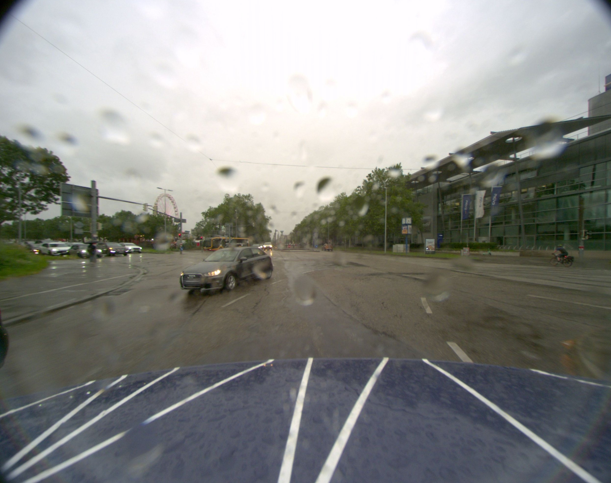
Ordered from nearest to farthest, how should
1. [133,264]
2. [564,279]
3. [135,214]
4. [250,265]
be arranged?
[250,265] < [564,279] < [133,264] < [135,214]

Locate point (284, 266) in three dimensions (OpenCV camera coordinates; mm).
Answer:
(-1385, 1680, 15295)

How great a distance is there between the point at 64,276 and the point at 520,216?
58170mm

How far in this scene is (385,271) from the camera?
11.6 metres

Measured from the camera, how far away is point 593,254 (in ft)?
90.0

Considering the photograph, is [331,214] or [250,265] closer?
[250,265]

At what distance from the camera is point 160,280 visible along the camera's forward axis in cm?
1051

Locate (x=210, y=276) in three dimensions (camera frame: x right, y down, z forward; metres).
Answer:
(-2.83, 1.05, 6.77)

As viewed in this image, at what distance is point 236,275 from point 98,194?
18639 millimetres

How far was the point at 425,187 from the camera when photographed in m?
68.0

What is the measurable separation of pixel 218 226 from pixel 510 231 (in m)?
66.8

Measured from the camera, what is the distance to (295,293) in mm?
7254

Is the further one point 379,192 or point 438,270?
point 379,192

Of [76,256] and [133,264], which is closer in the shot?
[133,264]

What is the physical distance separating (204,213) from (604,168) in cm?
7724

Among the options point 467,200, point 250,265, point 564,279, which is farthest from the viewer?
point 467,200

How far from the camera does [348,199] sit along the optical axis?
58156 millimetres

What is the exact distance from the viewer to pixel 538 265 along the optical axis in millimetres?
16274

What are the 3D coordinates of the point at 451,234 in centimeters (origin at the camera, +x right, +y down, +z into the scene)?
(3659, -159, 5472)

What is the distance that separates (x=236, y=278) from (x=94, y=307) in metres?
3.86

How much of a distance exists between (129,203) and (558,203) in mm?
68654

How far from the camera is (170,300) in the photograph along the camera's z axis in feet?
22.3

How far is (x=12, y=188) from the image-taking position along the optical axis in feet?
85.6
